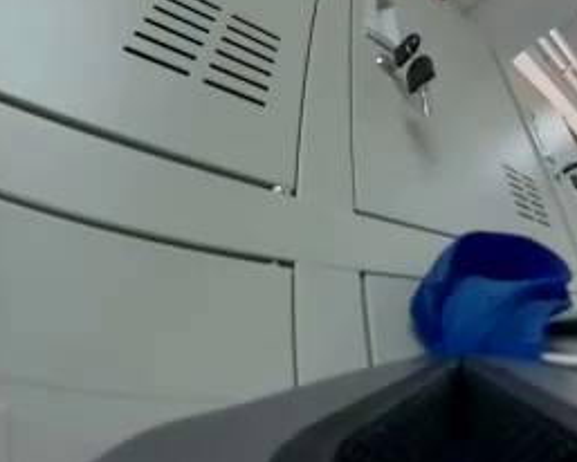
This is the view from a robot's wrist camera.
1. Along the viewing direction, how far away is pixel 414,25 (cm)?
29.7 centimetres
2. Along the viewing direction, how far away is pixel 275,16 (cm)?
19.1 centimetres
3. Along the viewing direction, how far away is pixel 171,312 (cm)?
11.0 centimetres
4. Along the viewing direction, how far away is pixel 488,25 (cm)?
117.8 centimetres
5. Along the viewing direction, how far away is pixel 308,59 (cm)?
19.1 centimetres
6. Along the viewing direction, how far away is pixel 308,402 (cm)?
8.2 centimetres
